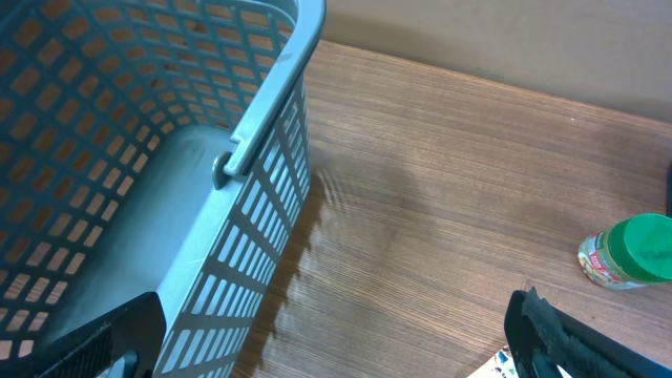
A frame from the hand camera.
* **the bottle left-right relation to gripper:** right
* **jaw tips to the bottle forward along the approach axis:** 202 millimetres
